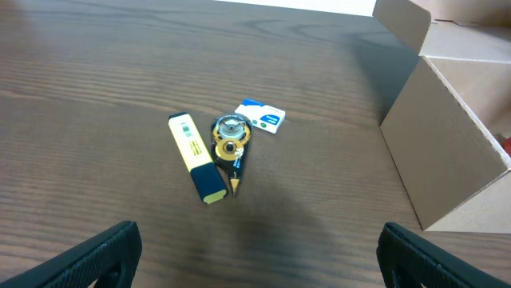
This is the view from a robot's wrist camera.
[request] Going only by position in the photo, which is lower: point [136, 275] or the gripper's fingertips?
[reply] point [136, 275]
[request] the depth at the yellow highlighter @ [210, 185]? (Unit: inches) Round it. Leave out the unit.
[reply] 9
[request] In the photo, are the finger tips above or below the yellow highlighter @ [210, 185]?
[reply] below
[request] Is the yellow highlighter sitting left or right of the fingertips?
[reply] left
